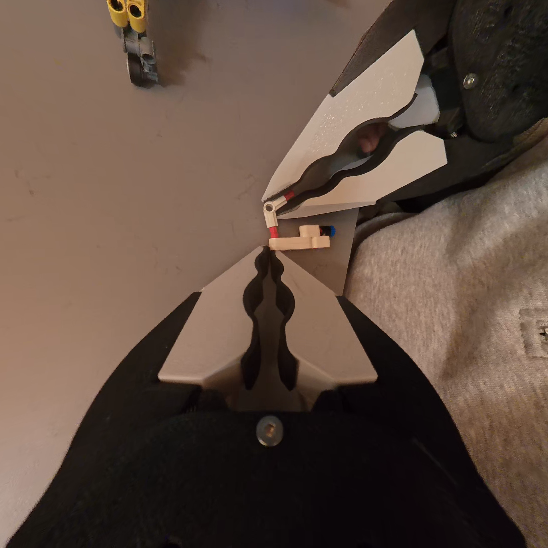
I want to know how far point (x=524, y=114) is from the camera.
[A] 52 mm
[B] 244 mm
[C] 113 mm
C
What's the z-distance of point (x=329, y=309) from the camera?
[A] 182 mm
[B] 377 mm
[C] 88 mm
C
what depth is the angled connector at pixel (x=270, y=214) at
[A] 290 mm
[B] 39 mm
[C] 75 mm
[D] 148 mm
D
